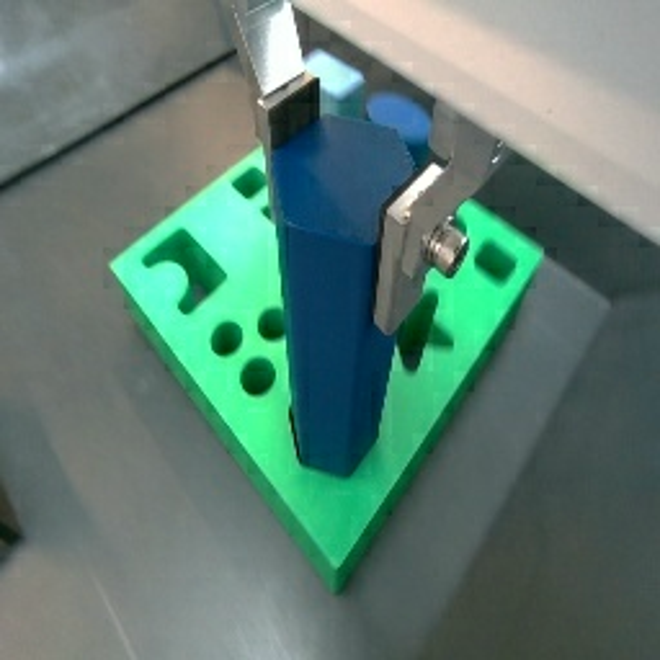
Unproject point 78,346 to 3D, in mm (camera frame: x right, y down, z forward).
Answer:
(-198, 10, 324)

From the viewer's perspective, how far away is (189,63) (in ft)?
1.662

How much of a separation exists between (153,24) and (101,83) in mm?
87

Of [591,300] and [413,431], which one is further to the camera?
[591,300]

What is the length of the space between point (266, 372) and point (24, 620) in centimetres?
17.8

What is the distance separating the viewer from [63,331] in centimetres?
33.1

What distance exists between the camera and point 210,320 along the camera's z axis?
0.890ft

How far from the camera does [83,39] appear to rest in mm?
451

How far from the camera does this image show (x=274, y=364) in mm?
255

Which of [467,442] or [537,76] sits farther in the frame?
[467,442]

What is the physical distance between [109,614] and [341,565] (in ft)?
0.474

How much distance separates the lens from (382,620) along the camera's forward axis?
0.233 meters

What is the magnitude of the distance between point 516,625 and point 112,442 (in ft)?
0.877

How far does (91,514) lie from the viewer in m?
0.263

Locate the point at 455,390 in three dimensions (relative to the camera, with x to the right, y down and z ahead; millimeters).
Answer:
(81, 28, 247)

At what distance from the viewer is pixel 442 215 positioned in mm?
109

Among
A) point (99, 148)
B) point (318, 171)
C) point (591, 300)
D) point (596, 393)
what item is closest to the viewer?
point (318, 171)

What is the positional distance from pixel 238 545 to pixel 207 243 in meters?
0.164

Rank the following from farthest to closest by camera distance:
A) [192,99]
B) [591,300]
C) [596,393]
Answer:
1. [192,99]
2. [591,300]
3. [596,393]

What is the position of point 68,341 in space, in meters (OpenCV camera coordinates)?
(-0.208, 0.007, 0.326)

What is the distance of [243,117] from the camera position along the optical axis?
47.0 cm

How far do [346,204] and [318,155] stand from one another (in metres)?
0.024

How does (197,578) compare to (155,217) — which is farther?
(155,217)
